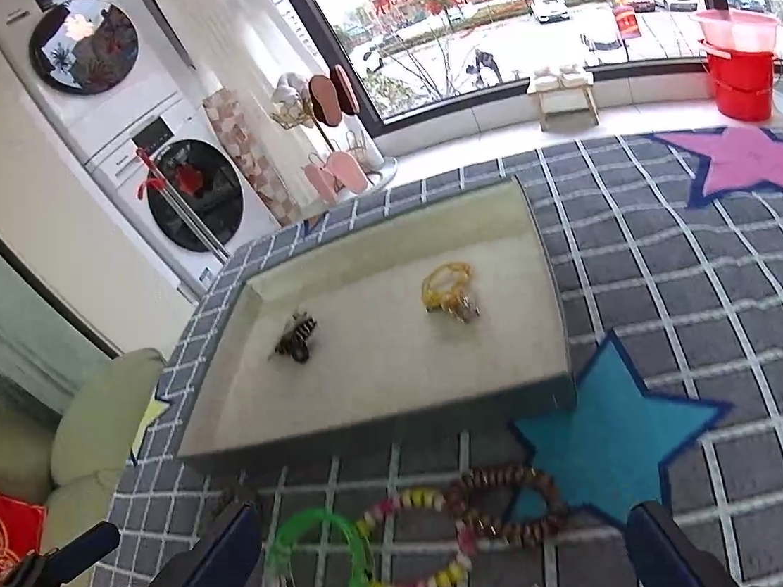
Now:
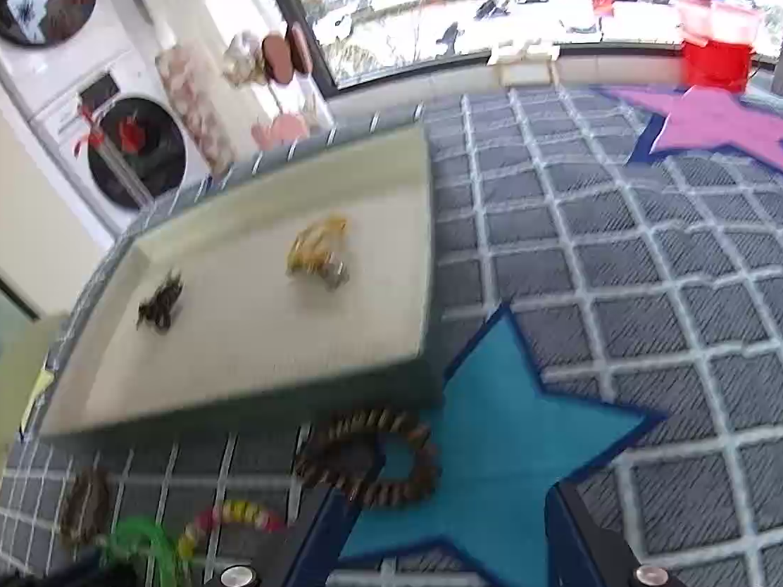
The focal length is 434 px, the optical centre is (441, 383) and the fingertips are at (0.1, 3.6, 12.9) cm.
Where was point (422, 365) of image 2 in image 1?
[564, 380]
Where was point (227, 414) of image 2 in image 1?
[387, 428]
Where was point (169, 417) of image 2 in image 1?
[326, 434]
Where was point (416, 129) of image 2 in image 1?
[512, 185]
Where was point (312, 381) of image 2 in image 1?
[468, 398]
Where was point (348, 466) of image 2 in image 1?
[506, 460]
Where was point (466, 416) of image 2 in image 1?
[591, 416]
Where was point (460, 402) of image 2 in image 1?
[585, 407]
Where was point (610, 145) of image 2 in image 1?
[670, 191]
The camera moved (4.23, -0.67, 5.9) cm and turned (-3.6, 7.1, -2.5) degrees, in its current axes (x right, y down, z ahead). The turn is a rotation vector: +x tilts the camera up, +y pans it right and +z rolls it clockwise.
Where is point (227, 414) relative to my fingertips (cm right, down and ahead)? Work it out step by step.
Match in image 1: (387, 428)
Lens distortion: too large to triangulate
Estimated depth ≈ 17.2 cm
Right of the camera ≈ -9.3 cm
Down from the camera ≈ 1.3 cm
From the fingertips = (right, down, depth) - fingertips = (-9.3, 1.3, 17.2) - (0.1, 3.6, 12.9) = (-9.4, -2.3, 4.3) cm
Would the fingertips close on that exact spot? no
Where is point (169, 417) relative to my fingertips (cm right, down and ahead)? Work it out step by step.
Match in image 1: (326, 434)
Lens distortion: too large to triangulate
Estimated depth ≈ 17.2 cm
Right of the camera ≈ -12.6 cm
Down from the camera ≈ 1.6 cm
From the fingertips = (right, down, depth) - fingertips = (-12.6, 1.6, 17.2) - (0.1, 3.6, 12.9) = (-12.7, -2.0, 4.3) cm
Would the fingertips close on that exact spot? no
